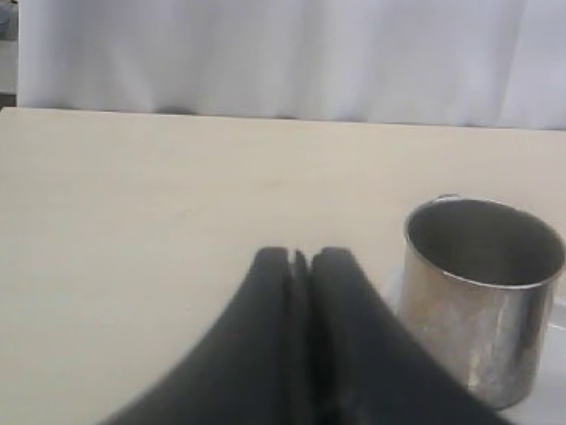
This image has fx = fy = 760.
The surface at (538, 92) lies at roughly 67.5 cm from the camera.
The 3D distance between the surface at (517, 411) and the counter at pixel (101, 248) comes to 27.5 cm.
The Euclidean distance from the surface at (81, 338) to the surface at (117, 259) measures 7.5 cm.
The counter at pixel (101, 248) sits 51.3 cm from the camera.
The camera sees the surface at (517, 411) at a depth of 39.8 cm.
The distance between the camera and the surface at (431, 154) comes out to 64.8 cm.
Of the surface at (117, 259) and the surface at (51, 145), the one nearer the lens is the surface at (117, 259).
The surface at (538, 92) lies at a distance from the surface at (51, 145) of about 42.6 cm.
